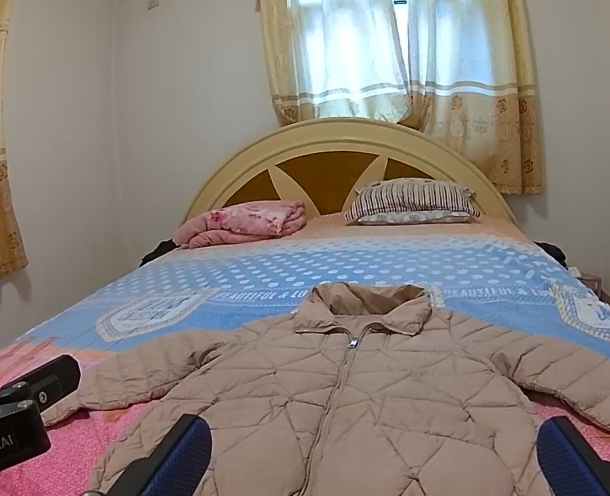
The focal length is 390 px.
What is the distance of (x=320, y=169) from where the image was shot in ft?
6.950

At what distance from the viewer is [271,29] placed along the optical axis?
6.640 feet

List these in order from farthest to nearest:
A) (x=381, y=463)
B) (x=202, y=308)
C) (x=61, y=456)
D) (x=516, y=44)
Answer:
(x=516, y=44)
(x=202, y=308)
(x=61, y=456)
(x=381, y=463)

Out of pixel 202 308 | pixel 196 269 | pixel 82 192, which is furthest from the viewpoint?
pixel 82 192

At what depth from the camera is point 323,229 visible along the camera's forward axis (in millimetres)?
1818

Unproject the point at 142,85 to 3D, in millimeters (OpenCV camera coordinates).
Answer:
(-1118, -1098, 2323)

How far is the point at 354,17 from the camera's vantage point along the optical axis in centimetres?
191.9

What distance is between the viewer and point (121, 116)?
94.40 inches

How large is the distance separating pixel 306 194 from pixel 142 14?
1.800 m

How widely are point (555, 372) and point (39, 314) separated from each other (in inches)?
88.49

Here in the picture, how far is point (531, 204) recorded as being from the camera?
6.194 feet

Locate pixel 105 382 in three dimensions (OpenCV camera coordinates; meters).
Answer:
(-0.358, 0.216, 0.596)

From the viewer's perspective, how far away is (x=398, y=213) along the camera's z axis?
1758mm

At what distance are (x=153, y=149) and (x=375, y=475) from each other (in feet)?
8.166

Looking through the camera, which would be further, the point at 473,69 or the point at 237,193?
the point at 237,193

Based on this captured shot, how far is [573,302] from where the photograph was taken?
0.706 meters

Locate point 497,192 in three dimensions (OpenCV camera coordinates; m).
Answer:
(0.990, -0.319, 1.880)

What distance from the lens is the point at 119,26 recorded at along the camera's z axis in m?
2.270

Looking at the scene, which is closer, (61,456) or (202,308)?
(61,456)

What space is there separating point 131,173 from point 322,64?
4.624ft

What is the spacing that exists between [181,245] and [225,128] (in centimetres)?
81.8

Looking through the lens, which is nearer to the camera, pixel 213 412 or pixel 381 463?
pixel 381 463

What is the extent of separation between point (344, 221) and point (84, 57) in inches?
80.09
